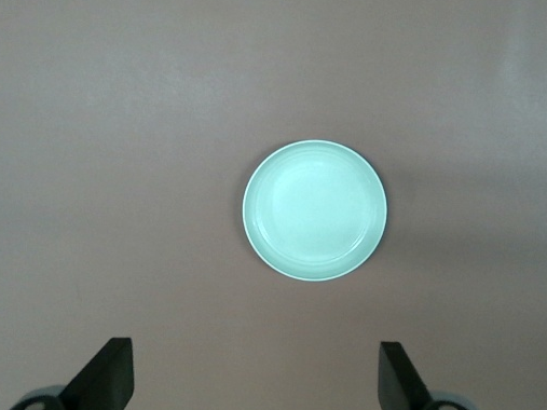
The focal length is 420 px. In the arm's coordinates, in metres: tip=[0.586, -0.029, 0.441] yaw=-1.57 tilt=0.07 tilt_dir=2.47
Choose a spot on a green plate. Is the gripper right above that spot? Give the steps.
Green plate: pixel (314, 199)
Going straight down, the gripper lands at: (288, 204)
Offset right in the image ≈ 0.037 m
Offset up in the image ≈ 0.007 m
Image right, in the arm's axes = (cos(yaw), sin(yaw)) = (cos(-1.57), sin(-1.57)) = (0.001, -1.000)
Image up, in the arm's axes = (-sin(yaw), cos(yaw)) = (1.000, 0.001)
Move = offset right × image right + offset up × image up = 0.037 × (0.001, -1.000) + 0.007 × (1.000, 0.001) = (0.007, -0.037) m
New position = tip + move = (0.586, -0.029) + (0.007, -0.037) = (0.593, -0.066) m
Length of the move = √(0.007² + (-0.037)²) = 0.038 m
Lined up (within 0.02 m)? 0.038 ≥ 0.02, so no
